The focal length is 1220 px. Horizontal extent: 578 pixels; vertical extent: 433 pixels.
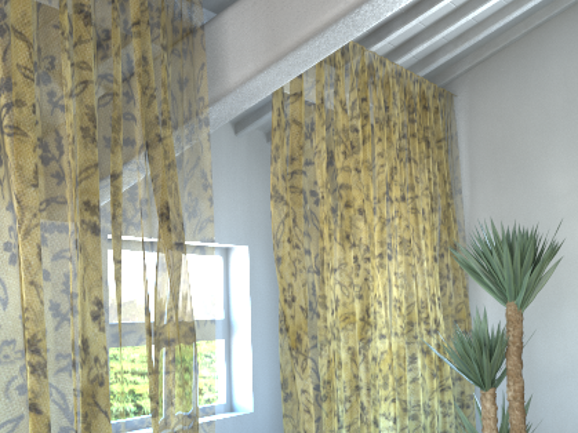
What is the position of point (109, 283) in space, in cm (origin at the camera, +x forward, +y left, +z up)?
(905, 133, -49)

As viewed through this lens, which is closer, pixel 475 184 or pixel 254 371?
pixel 254 371

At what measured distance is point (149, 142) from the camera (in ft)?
44.0

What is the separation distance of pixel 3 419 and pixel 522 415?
4374 millimetres

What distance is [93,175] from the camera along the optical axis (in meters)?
12.5

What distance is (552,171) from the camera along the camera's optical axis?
7524 millimetres

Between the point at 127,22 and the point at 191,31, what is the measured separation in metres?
0.81

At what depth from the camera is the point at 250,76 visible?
15.6ft

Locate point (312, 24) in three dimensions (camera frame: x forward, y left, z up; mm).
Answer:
(4641, -89, 733)

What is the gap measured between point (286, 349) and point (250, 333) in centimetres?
684

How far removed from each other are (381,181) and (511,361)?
1504 centimetres

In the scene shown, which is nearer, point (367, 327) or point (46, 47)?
point (46, 47)

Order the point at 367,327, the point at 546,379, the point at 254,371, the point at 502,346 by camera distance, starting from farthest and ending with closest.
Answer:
the point at 367,327 > the point at 546,379 > the point at 254,371 > the point at 502,346

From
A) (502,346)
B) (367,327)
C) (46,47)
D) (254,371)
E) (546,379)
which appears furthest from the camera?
(367,327)

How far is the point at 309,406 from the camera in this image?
49.2 feet

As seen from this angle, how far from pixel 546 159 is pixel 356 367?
401 inches

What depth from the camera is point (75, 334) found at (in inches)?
326

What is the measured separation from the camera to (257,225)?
7.07 metres

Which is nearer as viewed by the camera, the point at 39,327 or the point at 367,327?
the point at 39,327

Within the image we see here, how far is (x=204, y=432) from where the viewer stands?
31.0 feet

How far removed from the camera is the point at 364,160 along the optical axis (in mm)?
19038

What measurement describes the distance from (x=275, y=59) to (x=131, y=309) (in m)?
4.81

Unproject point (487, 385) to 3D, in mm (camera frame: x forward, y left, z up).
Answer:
(4628, -744, -633)
